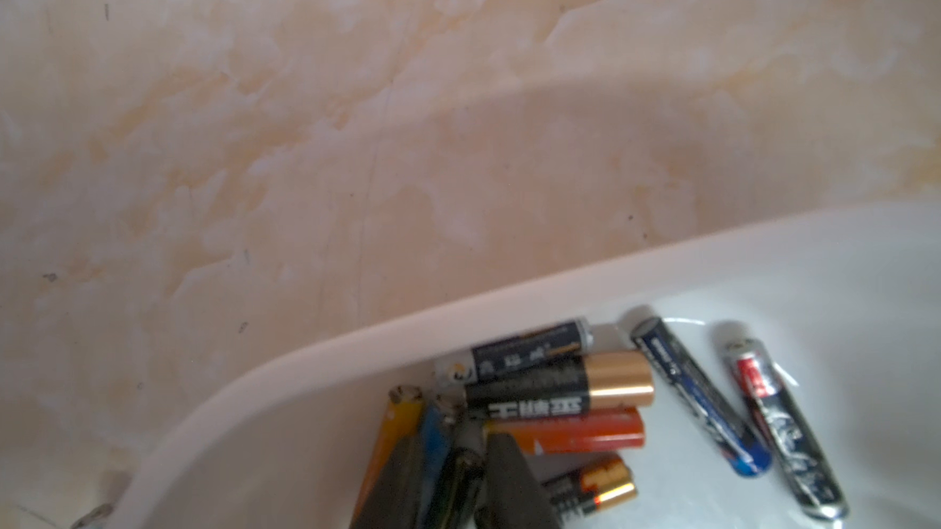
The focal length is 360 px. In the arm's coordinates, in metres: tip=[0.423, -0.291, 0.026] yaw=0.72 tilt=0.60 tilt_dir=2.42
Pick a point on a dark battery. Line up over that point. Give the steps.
Dark battery: at (451, 493)
Going straight down, the gripper lands at: (451, 452)
Offset right in the picture: about 0.001 m
Offset up in the picture: about -0.008 m
Picture right, in the arm's axes = (cos(yaw), sin(yaw)) = (cos(0.72), sin(0.72)) = (0.752, 0.659)
Picture up, in the arm's axes = (-sin(yaw), cos(yaw)) = (-0.659, 0.752)
Move = offset right * picture right + offset up * picture up = 0.001 * (0.752, 0.659) + (-0.008) * (-0.659, 0.752) = (0.006, -0.005) m
Target = tip + move = (0.423, -0.291) + (0.006, -0.005) = (0.429, -0.296) m
Distance to move = sqrt(0.006^2 + (-0.005)^2) = 0.008 m
Lined up before the move (within 0.02 m)? 0.008 < 0.02, so yes
